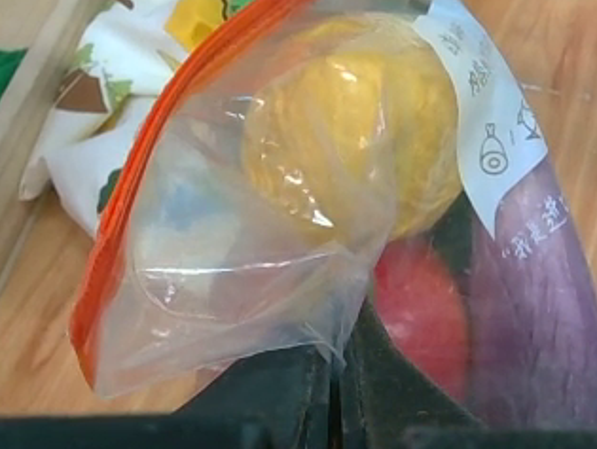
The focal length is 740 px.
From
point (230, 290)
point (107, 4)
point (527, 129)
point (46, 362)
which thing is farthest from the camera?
point (107, 4)

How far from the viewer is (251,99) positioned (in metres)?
0.147

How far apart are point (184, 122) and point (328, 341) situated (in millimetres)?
57

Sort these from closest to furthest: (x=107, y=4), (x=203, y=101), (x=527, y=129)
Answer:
(x=203, y=101) < (x=527, y=129) < (x=107, y=4)

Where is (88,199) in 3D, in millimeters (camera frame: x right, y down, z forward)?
(-105, -13, 377)

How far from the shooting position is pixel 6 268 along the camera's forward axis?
42.0 cm

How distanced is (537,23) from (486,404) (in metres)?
0.345

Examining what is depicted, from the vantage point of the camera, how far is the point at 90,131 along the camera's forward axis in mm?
416

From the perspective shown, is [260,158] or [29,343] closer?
[260,158]

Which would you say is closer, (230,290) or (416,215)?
(230,290)

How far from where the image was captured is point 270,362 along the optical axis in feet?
0.326

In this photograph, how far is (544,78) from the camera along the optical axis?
1.391 ft

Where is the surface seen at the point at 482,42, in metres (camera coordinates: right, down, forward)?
(0.048, -0.047, 0.188)

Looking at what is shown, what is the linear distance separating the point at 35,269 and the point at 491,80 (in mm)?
313

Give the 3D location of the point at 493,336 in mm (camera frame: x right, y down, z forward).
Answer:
(45, 25, 168)

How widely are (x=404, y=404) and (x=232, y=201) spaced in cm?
6.1

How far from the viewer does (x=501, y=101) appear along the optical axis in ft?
0.598

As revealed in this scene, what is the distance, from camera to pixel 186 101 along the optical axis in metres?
0.147

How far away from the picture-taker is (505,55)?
44.0cm

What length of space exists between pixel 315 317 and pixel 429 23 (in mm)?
89

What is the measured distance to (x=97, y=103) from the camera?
419mm

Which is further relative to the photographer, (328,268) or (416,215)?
(416,215)

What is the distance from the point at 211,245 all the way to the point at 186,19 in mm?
331
